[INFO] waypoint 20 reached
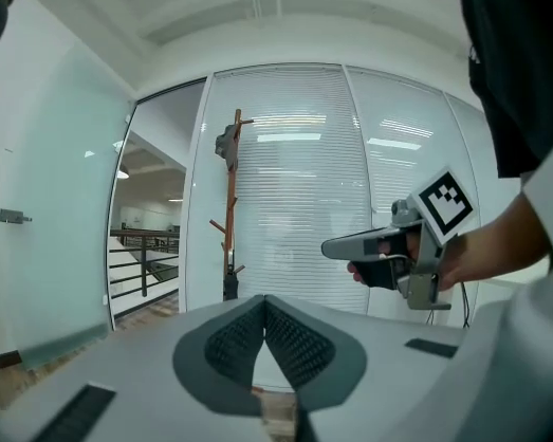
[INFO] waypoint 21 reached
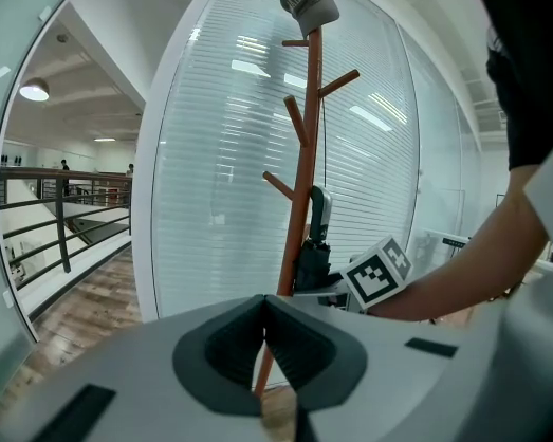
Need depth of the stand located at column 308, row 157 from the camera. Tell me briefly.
That's 27.9 cm.
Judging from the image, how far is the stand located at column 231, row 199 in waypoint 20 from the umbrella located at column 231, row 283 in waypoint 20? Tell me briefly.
Close to 37.5 cm.
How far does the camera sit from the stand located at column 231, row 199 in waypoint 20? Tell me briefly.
The camera is 70.3 cm from the stand located at column 231, row 199 in waypoint 20.
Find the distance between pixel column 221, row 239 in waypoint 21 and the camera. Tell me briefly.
Around 40.2 cm.
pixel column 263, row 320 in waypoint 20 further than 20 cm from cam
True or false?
False.
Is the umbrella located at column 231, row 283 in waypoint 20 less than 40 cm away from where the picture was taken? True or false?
False.
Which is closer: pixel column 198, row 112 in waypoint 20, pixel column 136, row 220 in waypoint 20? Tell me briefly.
The nearer one is pixel column 198, row 112 in waypoint 20.
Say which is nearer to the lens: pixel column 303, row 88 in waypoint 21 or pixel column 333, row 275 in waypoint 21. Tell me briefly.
That's pixel column 333, row 275 in waypoint 21.
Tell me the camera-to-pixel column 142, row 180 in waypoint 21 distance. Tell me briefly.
Close to 29.7 cm.
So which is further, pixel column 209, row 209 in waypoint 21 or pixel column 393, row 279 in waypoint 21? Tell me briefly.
Pixel column 209, row 209 in waypoint 21 lies farther out.
